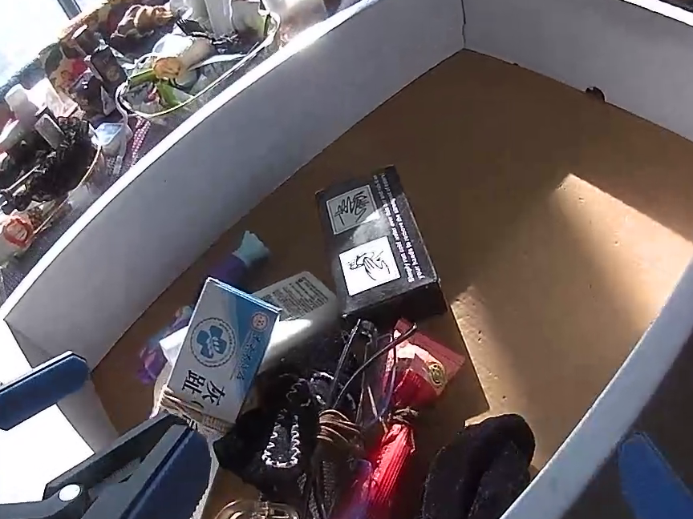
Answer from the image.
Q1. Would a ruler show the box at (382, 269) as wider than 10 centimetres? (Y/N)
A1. N

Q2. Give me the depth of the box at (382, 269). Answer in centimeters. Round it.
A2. 28 centimetres

